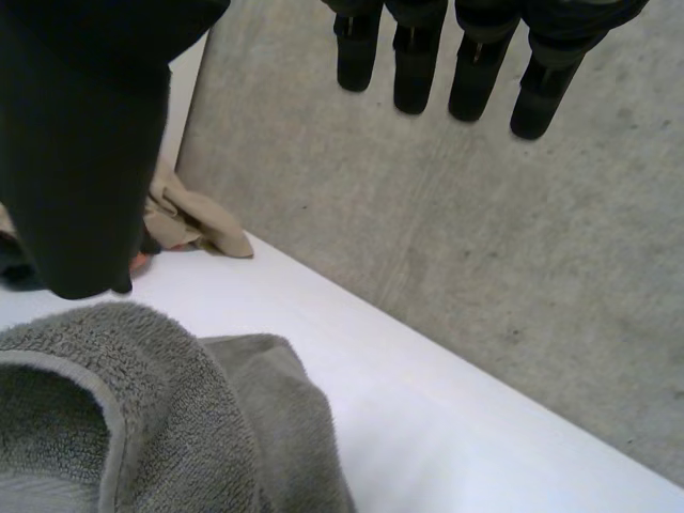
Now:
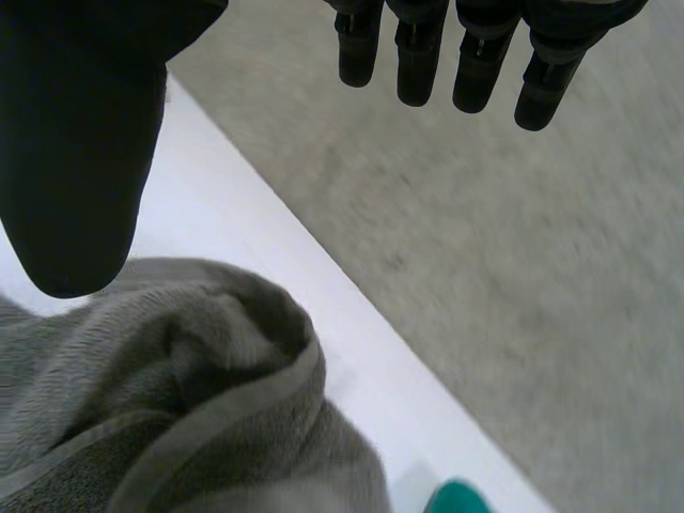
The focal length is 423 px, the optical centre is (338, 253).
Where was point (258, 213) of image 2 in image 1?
[368, 330]
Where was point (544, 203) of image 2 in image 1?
[645, 234]
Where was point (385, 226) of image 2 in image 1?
[489, 303]
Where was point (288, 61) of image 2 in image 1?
[345, 186]
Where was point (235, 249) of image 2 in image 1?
[370, 375]
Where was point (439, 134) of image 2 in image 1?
[511, 204]
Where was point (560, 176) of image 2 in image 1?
[651, 204]
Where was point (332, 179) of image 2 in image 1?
[422, 275]
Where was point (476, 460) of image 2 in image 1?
out of view
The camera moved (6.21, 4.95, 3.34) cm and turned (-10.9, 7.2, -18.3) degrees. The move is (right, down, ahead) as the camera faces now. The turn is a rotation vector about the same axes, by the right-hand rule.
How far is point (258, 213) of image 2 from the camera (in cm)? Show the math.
Match in image 1: (368, 330)
Lens distortion: small
With the camera's turn undone = (368, 330) rotated by (10.9, -7.2, 18.3) degrees = (303, 247)
Disparity in x = 303 − 258 = 45 px
Pixels from centre = 303 − 338 = -35 px
Depth = (focal length × move right − pixels from centre × move ahead) ÷ disparity = (423 × 6.21 − (-35) × 3.34) ÷ 45 = (2626.83 − (-116.9)) ÷ 45 = 2743.73 ÷ 45 = 61.0 cm
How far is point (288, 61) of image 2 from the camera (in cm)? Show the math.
Match in image 1: (345, 186)
Lens distortion: small
With the camera's turn undone = (345, 186) rotated by (10.9, -7.2, 18.3) degrees = (327, 98)
Disparity in x = 327 − 288 = 39 px
Pixels from centre = 327 − 338 = -11 px
Depth = (focal length × move right − pixels from centre × move ahead) ÷ disparity = (423 × 6.21 − (-11) × 3.34) ÷ 39 = (2626.83 − (-36.74)) ÷ 39 = 2663.57 ÷ 39 = 68.3 cm
